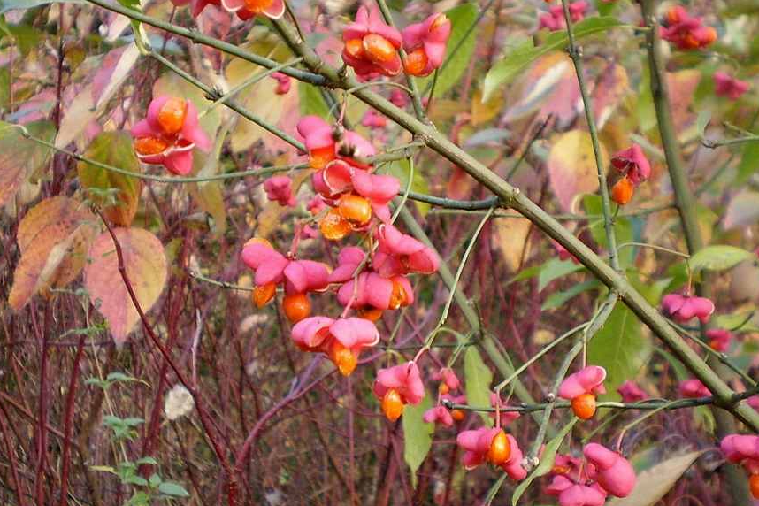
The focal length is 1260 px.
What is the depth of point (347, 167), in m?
0.198
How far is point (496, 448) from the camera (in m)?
0.220
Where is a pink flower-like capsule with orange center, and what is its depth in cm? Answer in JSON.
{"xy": [281, 272], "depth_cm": 22.0}
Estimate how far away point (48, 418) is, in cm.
29.2
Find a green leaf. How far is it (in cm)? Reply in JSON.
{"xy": [533, 53], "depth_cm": 25.7}
